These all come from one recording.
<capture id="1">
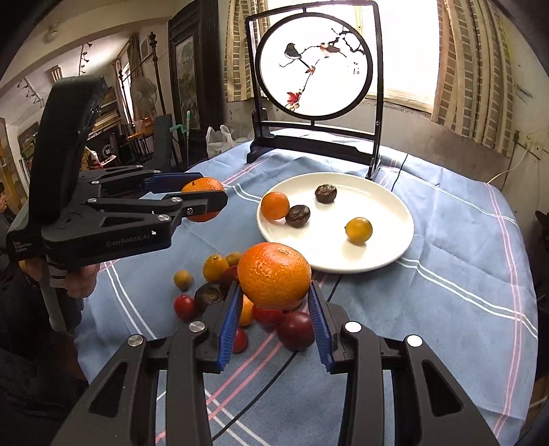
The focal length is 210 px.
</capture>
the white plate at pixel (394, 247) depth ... 10.6 inches
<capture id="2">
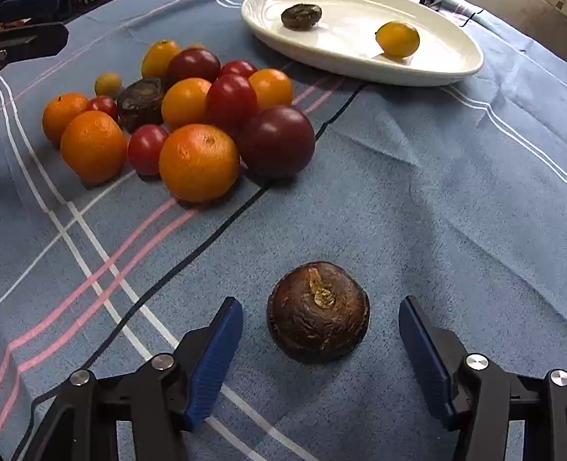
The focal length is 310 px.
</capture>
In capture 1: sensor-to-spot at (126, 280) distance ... 11.1 inches
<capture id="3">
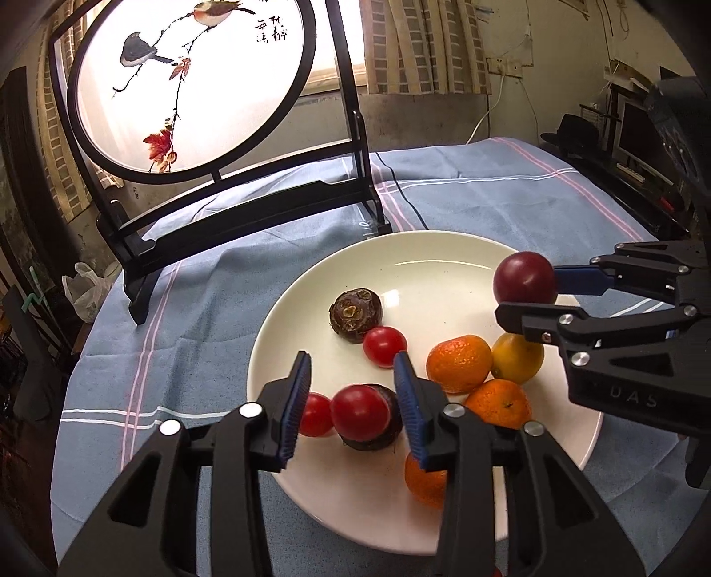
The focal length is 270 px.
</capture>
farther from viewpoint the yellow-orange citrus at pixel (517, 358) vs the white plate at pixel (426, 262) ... the white plate
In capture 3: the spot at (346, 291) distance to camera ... 8.7 inches
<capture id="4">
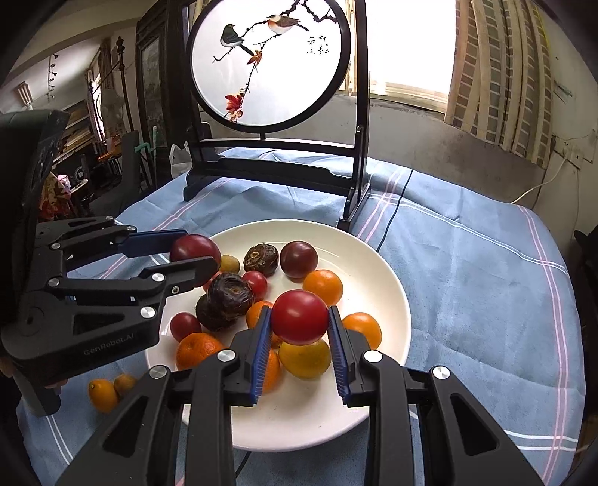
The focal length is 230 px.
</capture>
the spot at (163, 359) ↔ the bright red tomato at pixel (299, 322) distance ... 6.1 inches
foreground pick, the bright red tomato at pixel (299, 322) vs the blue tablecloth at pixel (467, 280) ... the bright red tomato
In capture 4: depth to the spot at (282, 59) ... 9.8 inches
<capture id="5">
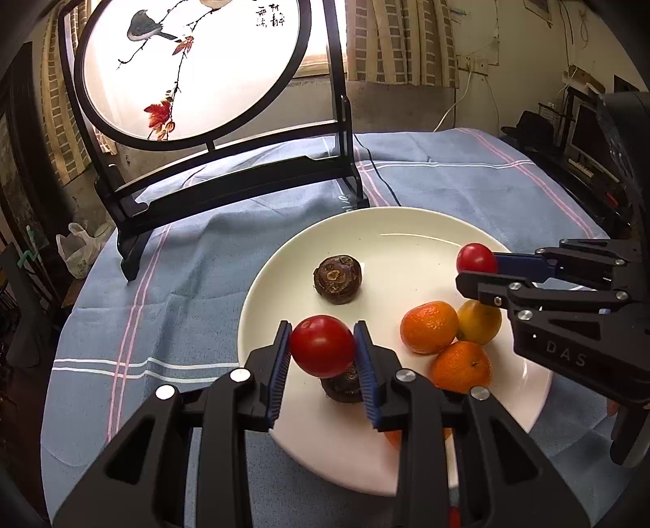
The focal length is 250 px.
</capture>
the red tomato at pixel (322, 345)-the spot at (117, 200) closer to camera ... the red tomato at pixel (322, 345)
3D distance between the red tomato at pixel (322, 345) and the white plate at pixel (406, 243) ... 7.1 inches
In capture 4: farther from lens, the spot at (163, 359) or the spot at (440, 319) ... the spot at (440, 319)
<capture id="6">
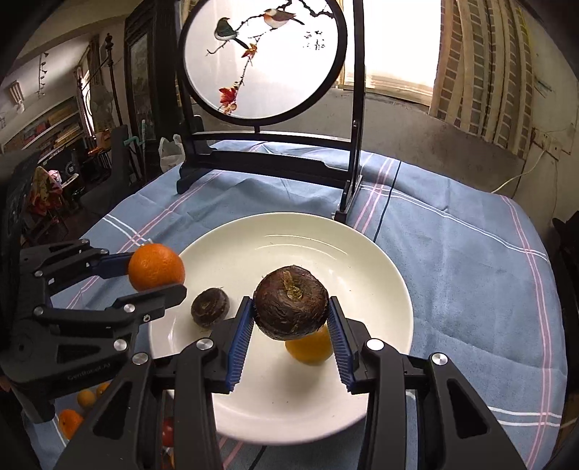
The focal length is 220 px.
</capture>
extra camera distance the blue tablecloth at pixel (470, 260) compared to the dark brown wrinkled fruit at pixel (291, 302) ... 5.6 inches
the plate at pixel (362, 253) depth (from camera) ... 9.7 inches
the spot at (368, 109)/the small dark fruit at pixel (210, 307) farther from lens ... the spot at (368, 109)
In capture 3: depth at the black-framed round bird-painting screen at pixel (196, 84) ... 7.5 inches
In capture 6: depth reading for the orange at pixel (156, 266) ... 5.2 inches
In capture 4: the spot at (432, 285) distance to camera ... 9.7 inches
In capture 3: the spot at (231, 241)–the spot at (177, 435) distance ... 13.2 inches
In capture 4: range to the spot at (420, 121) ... 28.6 inches
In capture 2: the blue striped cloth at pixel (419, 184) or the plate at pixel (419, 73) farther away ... the plate
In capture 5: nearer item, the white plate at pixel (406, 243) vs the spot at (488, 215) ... the white plate at pixel (406, 243)
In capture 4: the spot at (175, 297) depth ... 8.9 inches
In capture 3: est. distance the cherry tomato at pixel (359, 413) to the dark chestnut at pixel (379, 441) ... 1.1 inches
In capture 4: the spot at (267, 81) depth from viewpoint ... 11.1 inches
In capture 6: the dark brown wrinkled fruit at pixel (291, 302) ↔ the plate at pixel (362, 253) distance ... 6.3 inches
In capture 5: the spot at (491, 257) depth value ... 5.5 inches
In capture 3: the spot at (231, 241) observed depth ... 13.9 inches
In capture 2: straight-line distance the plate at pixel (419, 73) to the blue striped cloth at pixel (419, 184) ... 3.8 inches
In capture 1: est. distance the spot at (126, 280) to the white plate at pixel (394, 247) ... 16.6 inches
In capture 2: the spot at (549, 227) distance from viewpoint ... 6.2 inches
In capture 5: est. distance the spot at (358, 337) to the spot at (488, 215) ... 11.7 inches
